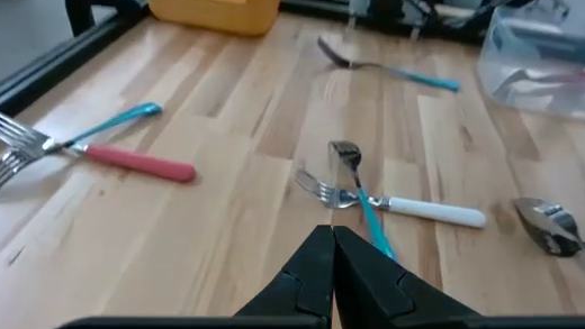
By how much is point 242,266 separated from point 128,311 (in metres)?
0.078

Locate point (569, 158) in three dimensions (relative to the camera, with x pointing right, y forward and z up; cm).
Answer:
(31.1, 39.7, 0.6)

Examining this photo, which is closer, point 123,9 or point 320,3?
point 123,9

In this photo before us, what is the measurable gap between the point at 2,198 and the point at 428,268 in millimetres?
336

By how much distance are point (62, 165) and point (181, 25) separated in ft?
1.054

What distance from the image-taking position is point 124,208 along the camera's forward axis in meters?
0.291

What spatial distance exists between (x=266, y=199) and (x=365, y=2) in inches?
18.79

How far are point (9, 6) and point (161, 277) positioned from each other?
3.305 metres

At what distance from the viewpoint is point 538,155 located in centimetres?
39.6

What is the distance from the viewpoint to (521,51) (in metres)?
0.438

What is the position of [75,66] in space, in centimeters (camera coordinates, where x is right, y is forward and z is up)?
(-25.5, 43.7, 11.5)

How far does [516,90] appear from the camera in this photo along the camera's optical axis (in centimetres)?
45.5

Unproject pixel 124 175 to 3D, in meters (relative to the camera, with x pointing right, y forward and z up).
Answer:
(-0.145, 0.318, -0.010)

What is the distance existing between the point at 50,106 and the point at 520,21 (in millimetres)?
670

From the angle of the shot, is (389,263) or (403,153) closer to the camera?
(389,263)

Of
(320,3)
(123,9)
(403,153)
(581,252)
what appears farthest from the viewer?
(320,3)

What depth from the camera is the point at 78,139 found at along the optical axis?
0.339 m

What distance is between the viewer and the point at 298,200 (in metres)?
0.315

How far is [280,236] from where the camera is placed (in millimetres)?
284

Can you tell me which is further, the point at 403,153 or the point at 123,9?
the point at 123,9

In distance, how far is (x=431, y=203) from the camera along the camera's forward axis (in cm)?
31.5

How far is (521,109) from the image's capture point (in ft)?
1.535

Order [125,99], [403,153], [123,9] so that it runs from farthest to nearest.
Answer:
1. [123,9]
2. [125,99]
3. [403,153]
